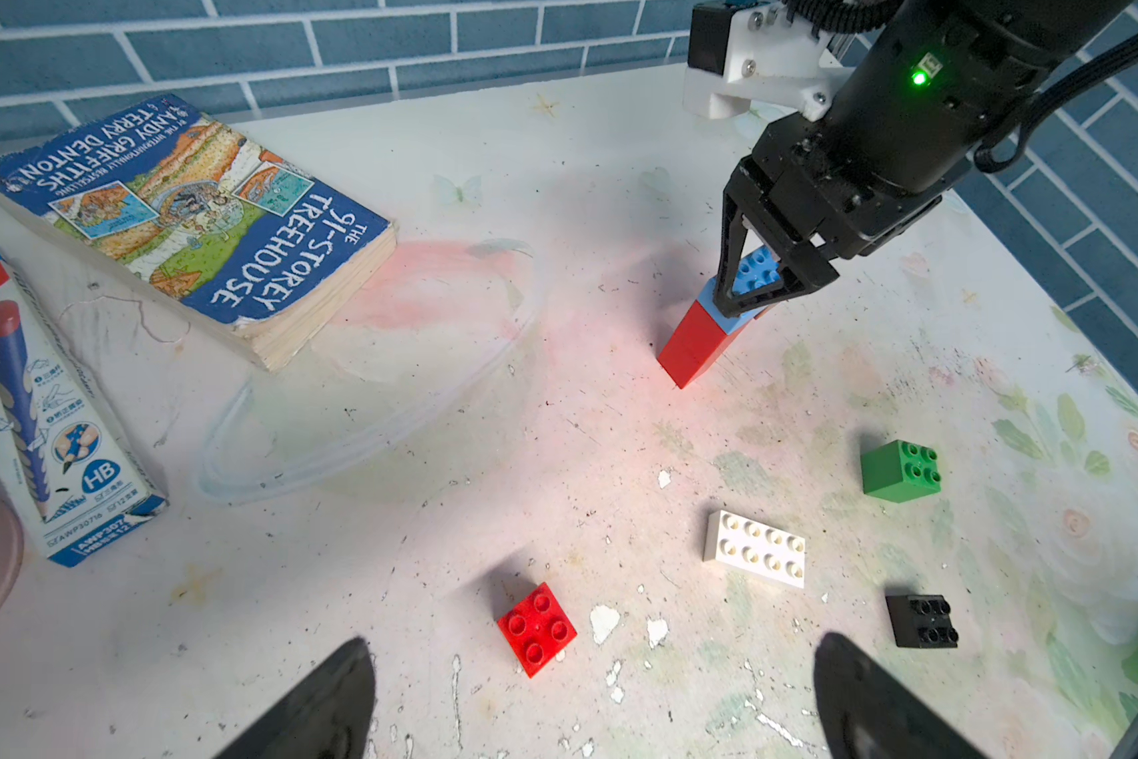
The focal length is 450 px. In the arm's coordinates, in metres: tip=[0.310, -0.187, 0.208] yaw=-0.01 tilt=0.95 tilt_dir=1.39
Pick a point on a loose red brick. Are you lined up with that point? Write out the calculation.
Loose red brick: pixel (537, 627)
Going straight down, the gripper lands at: (523, 633)
Gap right in the image ~ 0.007 m
Gap up in the image ~ 0.003 m
Image right, in the arm's axes = (cos(yaw), sin(yaw)) = (cos(-0.01), sin(-0.01)) = (1.000, -0.010)
Image up, in the arm's axes = (-sin(yaw), cos(yaw)) = (0.010, 1.000)
Move = gap right * image right + gap up * image up = 0.007 * (1.000, -0.010) + 0.003 * (0.010, 1.000) = (0.007, 0.003) m
Goal = tip + move = (0.310, -0.187) + (0.007, 0.003) = (0.317, -0.184) m
Length of the move = sqrt(0.007**2 + 0.003**2) = 0.008 m
Lined up (within 0.02 m)? 0.008 < 0.02, so yes
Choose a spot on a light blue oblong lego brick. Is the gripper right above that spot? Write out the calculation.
Light blue oblong lego brick: pixel (753, 274)
Going straight down, the gripper lands at: (523, 633)
Gap right in the image ~ 0.108 m
Gap up in the image ~ 0.167 m
Image right, in the arm's axes = (cos(yaw), sin(yaw)) = (cos(-0.01), sin(-0.01)) = (1.000, -0.010)
Image up, in the arm's axes = (-sin(yaw), cos(yaw)) = (0.010, 1.000)
Move = gap right * image right + gap up * image up = 0.108 * (1.000, -0.010) + 0.167 * (0.010, 1.000) = (0.110, 0.166) m
Goal = tip + move = (0.310, -0.187) + (0.110, 0.166) = (0.420, -0.021) m
Length of the move = sqrt(0.110**2 + 0.166**2) = 0.199 m
Lined up (within 0.02 m)? 0.199 >= 0.02, so no
